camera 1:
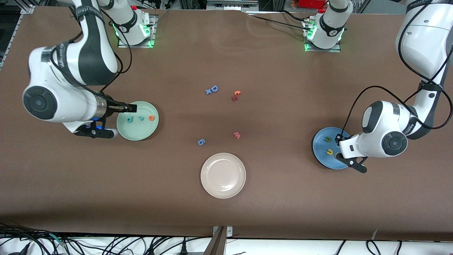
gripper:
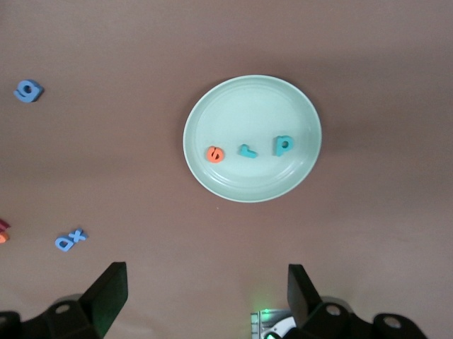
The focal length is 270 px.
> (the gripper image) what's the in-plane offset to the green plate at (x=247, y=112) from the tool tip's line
right: 41 mm and up: 116 mm
